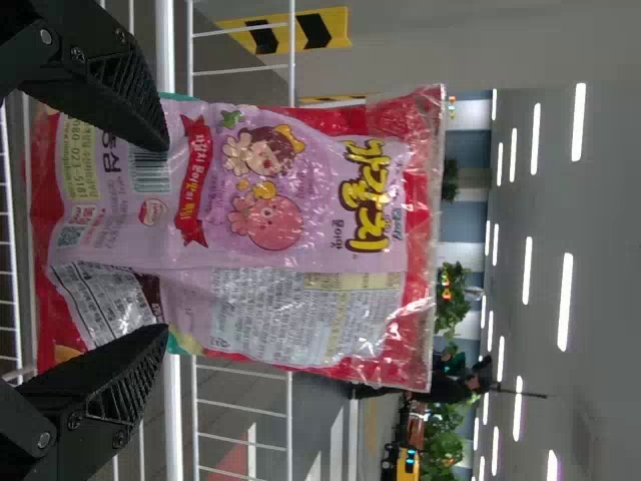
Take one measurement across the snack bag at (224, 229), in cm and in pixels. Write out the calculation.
Real size ≈ 20.4 cm
Edges: (33, 223), (435, 237)
Apparent size = √((435 - 33)² + (237 - 223)²) = 402 px
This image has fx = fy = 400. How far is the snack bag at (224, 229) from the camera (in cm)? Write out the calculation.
Depth = focal length × real size / apparent size = 400 × 20.4 / 402 = 20.3 cm
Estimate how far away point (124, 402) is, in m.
0.133
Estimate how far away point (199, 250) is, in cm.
18.1
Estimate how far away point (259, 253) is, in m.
0.184
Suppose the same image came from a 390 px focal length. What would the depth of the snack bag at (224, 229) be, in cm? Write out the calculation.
Depth = focal length × real size / apparent size = 390 × 20.4 / 402 = 19.8 cm
